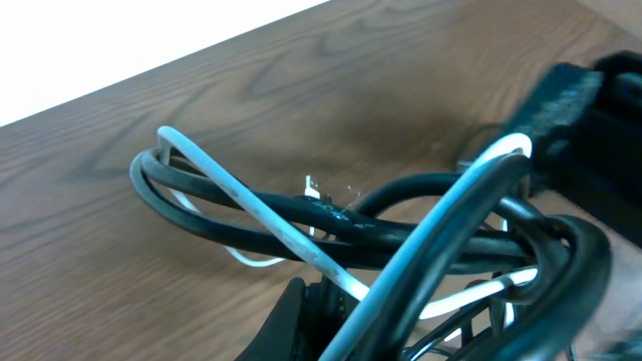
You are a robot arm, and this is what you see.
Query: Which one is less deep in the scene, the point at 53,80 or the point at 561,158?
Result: The point at 561,158
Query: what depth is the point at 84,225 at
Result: About 0.313 m
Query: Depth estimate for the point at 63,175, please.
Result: About 0.335 m
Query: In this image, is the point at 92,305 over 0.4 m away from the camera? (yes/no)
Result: No
